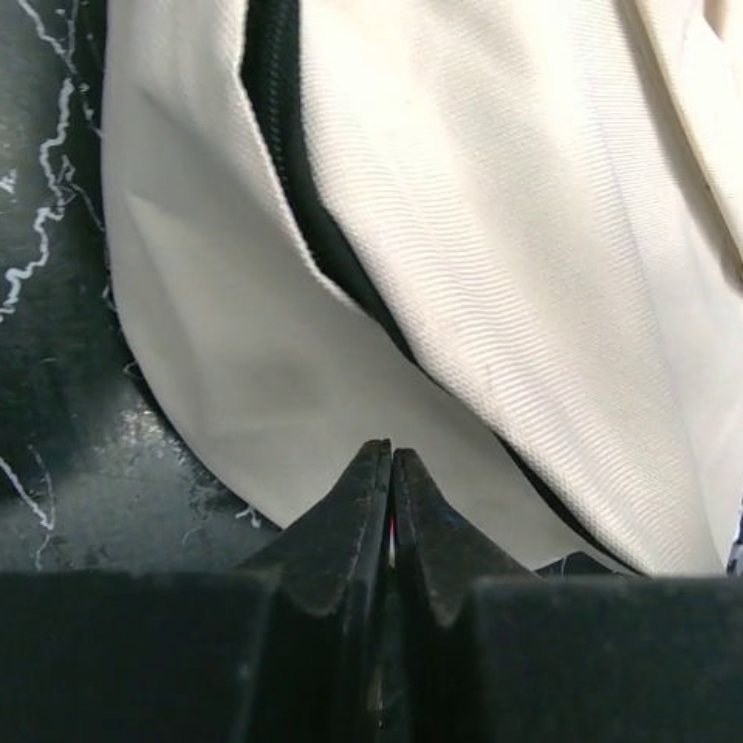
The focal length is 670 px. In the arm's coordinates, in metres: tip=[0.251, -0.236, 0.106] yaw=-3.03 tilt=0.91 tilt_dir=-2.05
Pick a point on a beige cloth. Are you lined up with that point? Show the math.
Beige cloth: pixel (545, 135)
Where the gripper would land, going straight down: (302, 422)
Error right in the picture ≈ 0.033 m
Error up in the picture ≈ 0.071 m
Picture right, in the arm's axes = (cos(yaw), sin(yaw)) = (cos(-3.03), sin(-3.03)) = (-0.994, -0.111)
Picture up, in the arm's axes = (-sin(yaw), cos(yaw)) = (0.111, -0.994)
Move = error right × picture right + error up × picture up = 0.033 × (-0.994, -0.111) + 0.071 × (0.111, -0.994) = (-0.025, -0.074) m
Target = tip + move = (0.251, -0.236) + (-0.025, -0.074) = (0.226, -0.310) m
Length of the move = √((-0.025)² + (-0.074)²) = 0.078 m
Lined up (within 0.02 m)? 0.078 ≥ 0.02, so no
